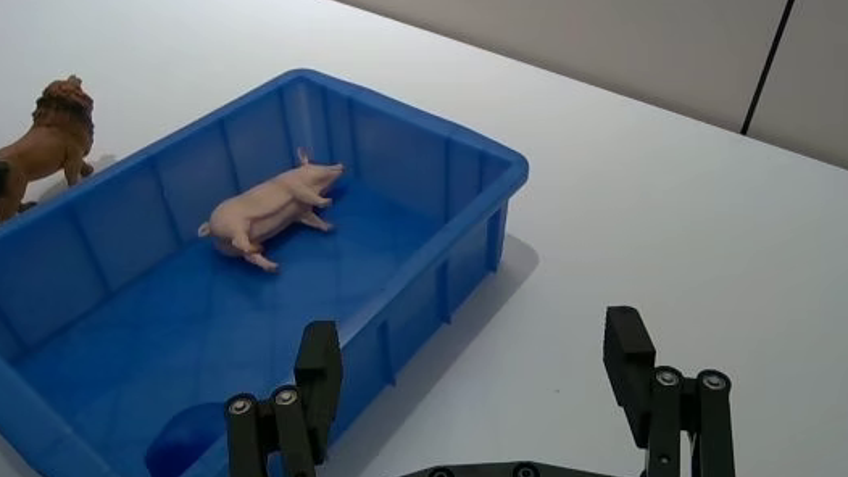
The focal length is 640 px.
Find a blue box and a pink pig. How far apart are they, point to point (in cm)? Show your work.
Blue box: at (95, 321), depth: about 33.4 cm
Pink pig: at (247, 219), depth: about 35.8 cm
Gap across the image: about 9.0 cm
Depth gap = 35.8 - 33.4 = 2.4 cm
Total distance = sqrt(gap across the image^2 + depth gap^2) = sqrt(9.0^2 + 2.4^2) = 9.3 cm
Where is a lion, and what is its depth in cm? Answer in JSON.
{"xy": [57, 144], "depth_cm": 39.0}
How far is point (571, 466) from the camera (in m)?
0.282
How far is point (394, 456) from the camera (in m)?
0.282
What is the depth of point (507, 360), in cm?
32.5
